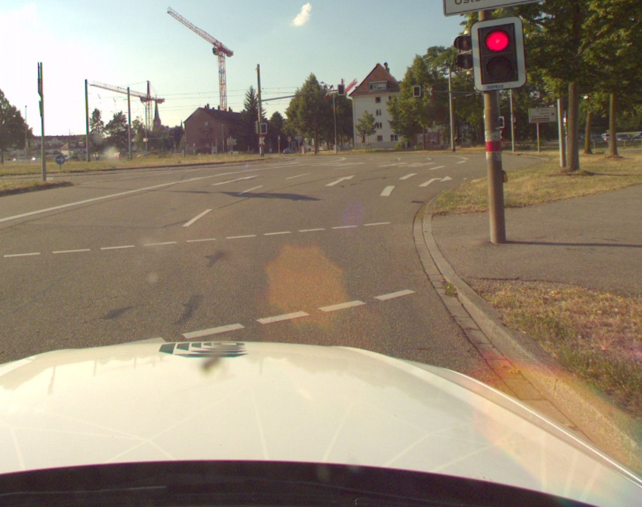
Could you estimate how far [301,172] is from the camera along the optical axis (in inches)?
1021

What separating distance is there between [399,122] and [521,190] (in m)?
65.0

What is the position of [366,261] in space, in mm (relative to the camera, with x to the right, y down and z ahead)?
(502, 76, 7235)

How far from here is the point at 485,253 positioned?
7758 millimetres

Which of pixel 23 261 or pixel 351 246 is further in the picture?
pixel 351 246

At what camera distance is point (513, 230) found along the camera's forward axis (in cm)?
936

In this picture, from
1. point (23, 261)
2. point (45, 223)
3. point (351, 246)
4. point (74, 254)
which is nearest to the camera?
point (23, 261)

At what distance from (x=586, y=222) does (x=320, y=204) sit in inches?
218

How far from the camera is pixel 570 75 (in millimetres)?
17365

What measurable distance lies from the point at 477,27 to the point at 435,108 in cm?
4567

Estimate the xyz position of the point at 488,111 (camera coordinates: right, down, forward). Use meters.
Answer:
(19.51, -17.28, 68.11)

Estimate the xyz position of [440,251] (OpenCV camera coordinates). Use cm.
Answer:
(154, -8, 799)

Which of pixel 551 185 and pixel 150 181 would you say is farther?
pixel 150 181

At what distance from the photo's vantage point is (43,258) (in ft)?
22.0

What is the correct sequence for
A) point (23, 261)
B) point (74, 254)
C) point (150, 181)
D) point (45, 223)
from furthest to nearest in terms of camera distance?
point (150, 181)
point (45, 223)
point (74, 254)
point (23, 261)

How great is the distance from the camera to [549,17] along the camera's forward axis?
1704 centimetres

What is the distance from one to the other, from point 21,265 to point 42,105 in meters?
15.8

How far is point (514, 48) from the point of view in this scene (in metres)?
16.4

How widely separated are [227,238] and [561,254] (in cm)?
457

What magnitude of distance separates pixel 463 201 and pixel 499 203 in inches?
28.3

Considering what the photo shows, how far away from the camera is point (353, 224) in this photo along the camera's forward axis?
10337 mm

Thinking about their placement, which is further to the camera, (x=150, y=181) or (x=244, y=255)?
(x=150, y=181)

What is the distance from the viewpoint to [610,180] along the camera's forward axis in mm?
17165
